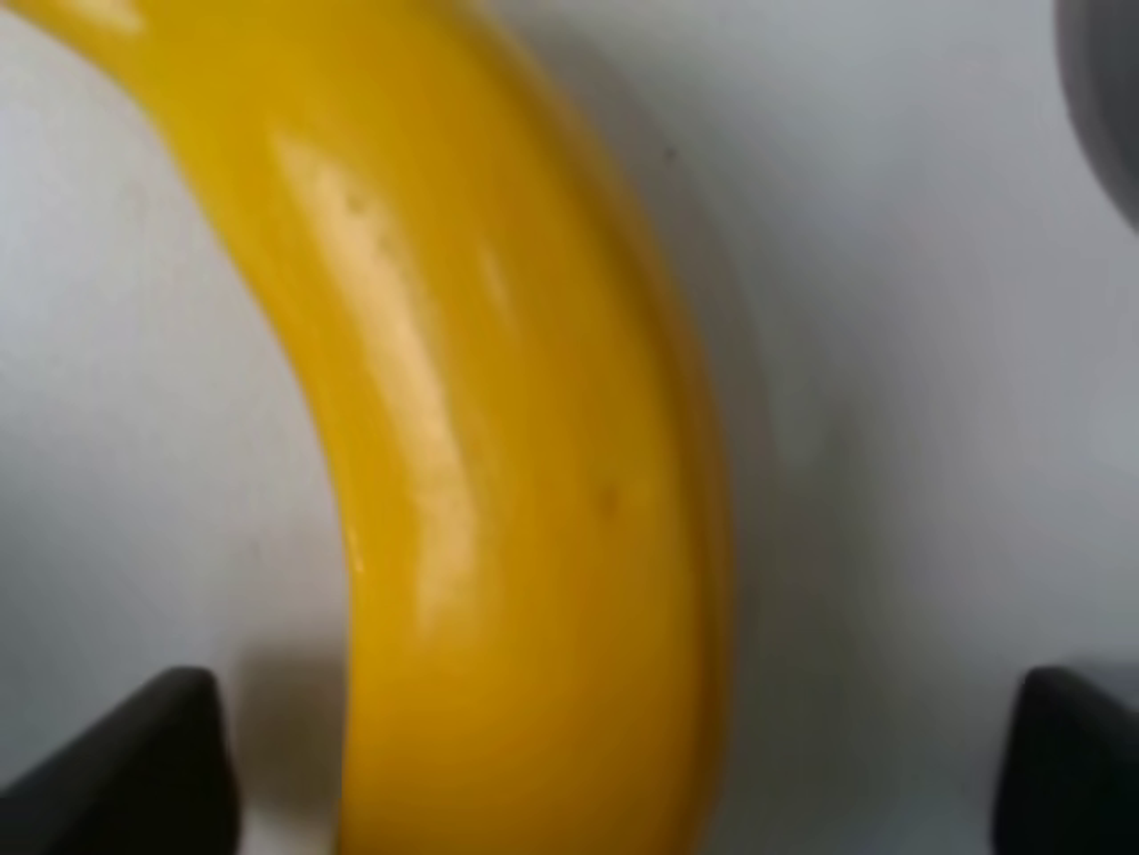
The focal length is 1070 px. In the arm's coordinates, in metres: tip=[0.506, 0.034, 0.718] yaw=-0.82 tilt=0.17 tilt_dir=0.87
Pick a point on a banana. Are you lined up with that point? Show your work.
Banana: at (449, 262)
Spot straight below the gripper: (608, 710)
Error right in the image ≈ -0.014 m
Error up in the image ≈ 0.051 m
Image right, in the arm's axes = (cos(yaw), sin(yaw)) = (cos(-0.82), sin(-0.82)) = (0.682, -0.731)
Image up, in the arm's axes = (-sin(yaw), cos(yaw)) = (0.731, 0.682)
Move = error right * image right + error up * image up = -0.014 * (0.682, -0.731) + 0.051 * (0.731, 0.682) = (0.028, 0.045) m
Goal = tip + move = (0.506, 0.034) + (0.028, 0.045) = (0.534, 0.079) m
Distance to move = sqrt(0.028^2 + 0.045^2) = 0.053 m
Lined up (within 0.02 m)? 0.053 >= 0.02, so no
